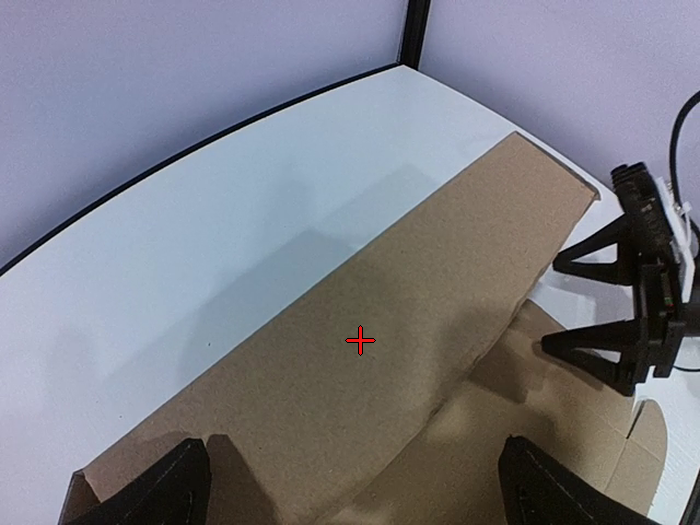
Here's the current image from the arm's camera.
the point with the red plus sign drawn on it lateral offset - Right: 0.4 cm
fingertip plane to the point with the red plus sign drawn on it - 4.1 cm
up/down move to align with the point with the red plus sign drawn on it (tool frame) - Up: 1.3 cm
